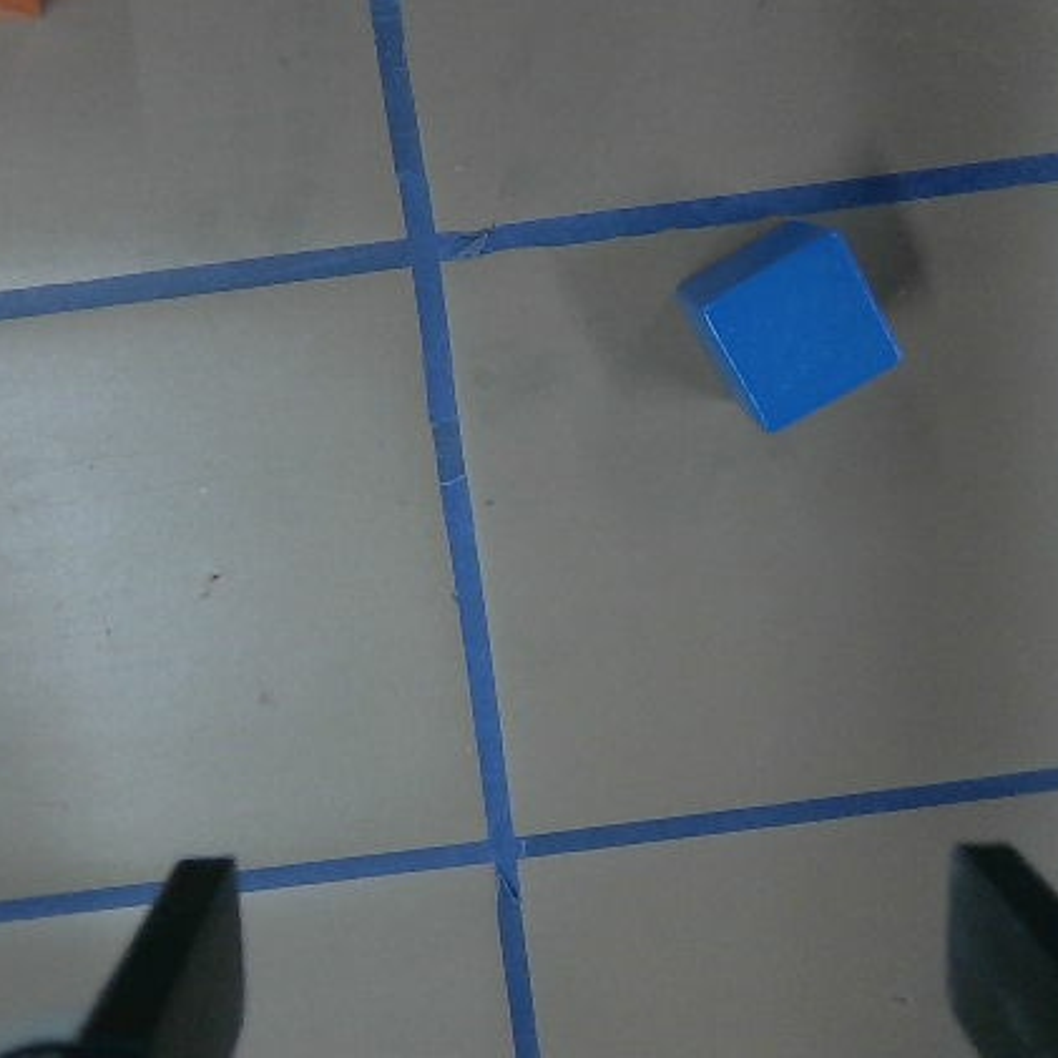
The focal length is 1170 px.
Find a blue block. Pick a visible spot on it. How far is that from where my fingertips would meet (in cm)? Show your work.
Where the fingertips would meet: pixel (586, 875), depth ≈ 16.0 cm
Blue block: pixel (787, 317), depth ≈ 36.4 cm
Forward = object depth − fingertip depth = 36.4 − 16.0 = 20.4 cm
Right of the fingertips ≈ 7.8 cm
Down from the fingertips ≈ -10.0 cm
Total distance = √(forward² + right² + down²) = √(20.4² + 7.8² + (-10.0)²) = 24.0 cm
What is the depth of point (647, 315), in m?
0.41
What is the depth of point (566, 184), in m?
0.40
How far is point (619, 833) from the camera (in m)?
0.47
